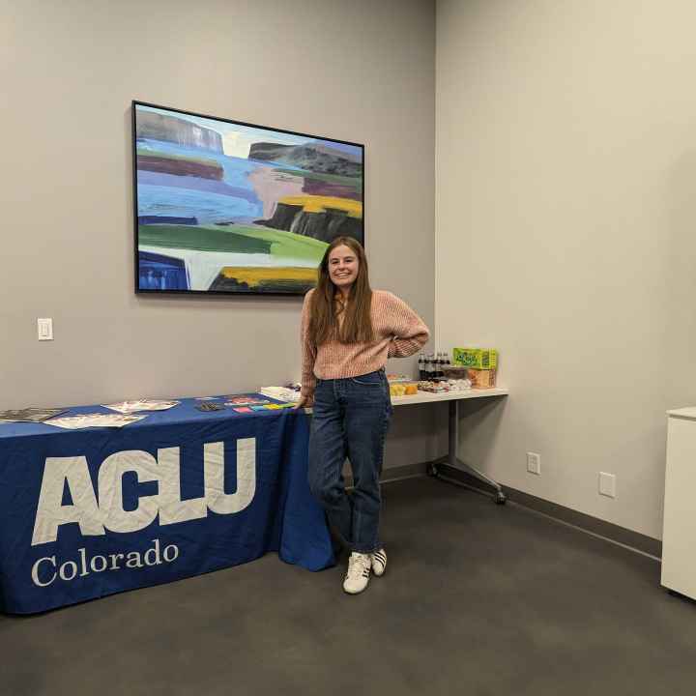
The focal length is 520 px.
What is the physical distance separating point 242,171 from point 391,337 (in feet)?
4.49

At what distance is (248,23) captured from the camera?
2889 mm

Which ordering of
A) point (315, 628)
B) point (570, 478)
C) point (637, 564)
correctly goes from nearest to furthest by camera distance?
point (315, 628) → point (637, 564) → point (570, 478)

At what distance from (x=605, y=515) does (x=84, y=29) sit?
3474 mm

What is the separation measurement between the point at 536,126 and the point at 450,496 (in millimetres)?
2237

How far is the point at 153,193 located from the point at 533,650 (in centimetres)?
254

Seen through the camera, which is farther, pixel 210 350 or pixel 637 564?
pixel 210 350

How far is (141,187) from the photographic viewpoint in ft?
8.50

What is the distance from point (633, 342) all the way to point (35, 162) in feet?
9.57

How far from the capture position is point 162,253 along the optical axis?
2.66 meters

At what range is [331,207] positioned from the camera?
10.4ft

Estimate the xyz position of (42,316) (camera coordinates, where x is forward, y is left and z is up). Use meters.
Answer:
(2.44, 1.43, 0.15)

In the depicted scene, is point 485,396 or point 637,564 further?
point 485,396

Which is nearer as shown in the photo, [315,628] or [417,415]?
[315,628]

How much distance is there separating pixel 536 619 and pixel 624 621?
31 cm

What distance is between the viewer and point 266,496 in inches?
93.0

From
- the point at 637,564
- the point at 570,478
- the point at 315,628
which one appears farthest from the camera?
the point at 570,478

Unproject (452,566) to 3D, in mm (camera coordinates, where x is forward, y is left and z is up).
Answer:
(2301, -464, -968)

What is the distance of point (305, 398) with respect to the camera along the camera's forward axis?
2.37m

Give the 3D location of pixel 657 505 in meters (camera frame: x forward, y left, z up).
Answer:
(2.39, -1.42, -0.72)

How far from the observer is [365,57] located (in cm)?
329

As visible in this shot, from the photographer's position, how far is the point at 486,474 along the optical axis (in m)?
3.33

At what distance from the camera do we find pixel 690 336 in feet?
7.40
